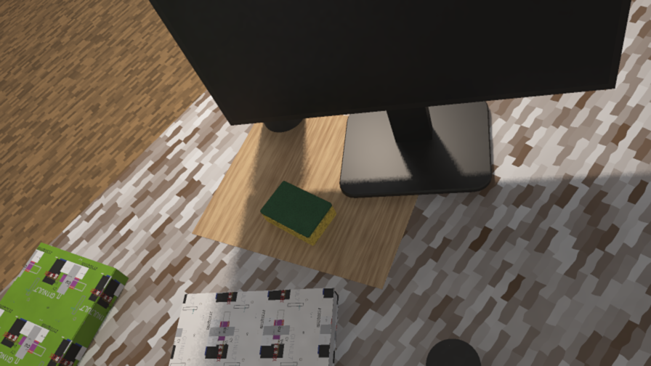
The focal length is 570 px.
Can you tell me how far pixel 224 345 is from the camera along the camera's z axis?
0.742 meters

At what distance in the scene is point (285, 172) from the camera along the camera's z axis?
0.906 meters

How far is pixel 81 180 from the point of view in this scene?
2.009m

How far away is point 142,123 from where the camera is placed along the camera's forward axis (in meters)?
2.088

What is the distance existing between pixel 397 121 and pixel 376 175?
0.084m

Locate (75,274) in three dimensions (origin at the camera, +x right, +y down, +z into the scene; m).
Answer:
(-0.380, 0.138, 0.865)

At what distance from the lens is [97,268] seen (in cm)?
85.9

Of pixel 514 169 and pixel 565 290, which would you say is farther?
pixel 514 169

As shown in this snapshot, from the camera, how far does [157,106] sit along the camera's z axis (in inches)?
83.31

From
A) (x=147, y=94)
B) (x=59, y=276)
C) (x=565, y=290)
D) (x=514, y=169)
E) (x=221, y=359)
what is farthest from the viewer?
(x=147, y=94)

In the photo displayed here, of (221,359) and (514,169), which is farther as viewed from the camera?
(514,169)

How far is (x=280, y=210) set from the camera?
829mm

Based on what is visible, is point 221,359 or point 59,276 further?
point 59,276

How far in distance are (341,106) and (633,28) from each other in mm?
473

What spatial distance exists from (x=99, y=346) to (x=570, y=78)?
0.736 meters

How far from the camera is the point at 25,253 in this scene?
6.195ft

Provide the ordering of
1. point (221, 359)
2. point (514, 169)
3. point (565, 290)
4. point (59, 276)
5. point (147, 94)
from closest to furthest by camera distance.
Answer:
point (565, 290) < point (221, 359) < point (514, 169) < point (59, 276) < point (147, 94)

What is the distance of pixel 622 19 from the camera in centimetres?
61.8

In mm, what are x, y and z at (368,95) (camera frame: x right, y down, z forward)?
(57, -118, 767)

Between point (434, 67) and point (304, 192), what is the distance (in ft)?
0.858

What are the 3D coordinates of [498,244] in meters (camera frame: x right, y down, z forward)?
(0.225, 0.080, 0.739)

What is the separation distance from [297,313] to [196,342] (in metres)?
0.143

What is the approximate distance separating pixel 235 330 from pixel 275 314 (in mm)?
56
